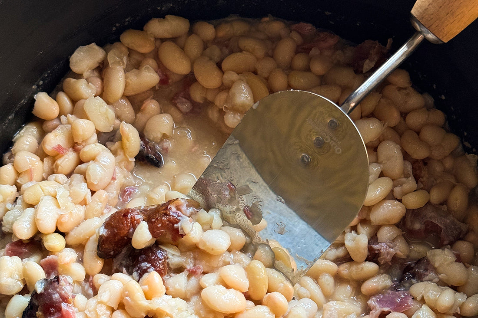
distance camera the pink ham piece near x=433, y=224
Report lengths in centimetres. Number only.
35.2
distance camera the browned meat piece near x=134, y=217
Report lengths in centimetres. Number only.
32.5
How much distance separates the camera from the stainless steel spatula blade near x=290, y=176? Report lengths in centimetres. Number only.
33.1
What depth does the camera see the spot at pixel x=318, y=242 at? Report lengths in centimetres. Number only.
33.0
How far off is the spot at pixel x=112, y=184 from whoever took this picture? Report lengths in centimetres. Number only.
34.9
